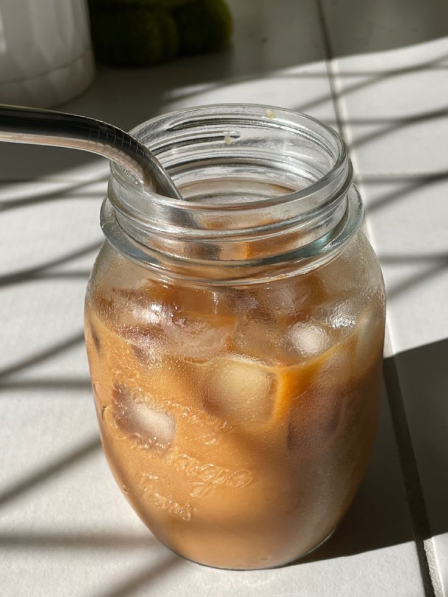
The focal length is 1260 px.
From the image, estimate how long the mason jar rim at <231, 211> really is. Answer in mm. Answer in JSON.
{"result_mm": 72}
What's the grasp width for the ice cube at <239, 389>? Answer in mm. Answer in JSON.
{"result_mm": 21}
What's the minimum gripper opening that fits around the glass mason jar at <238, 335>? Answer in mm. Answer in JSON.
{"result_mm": 85}
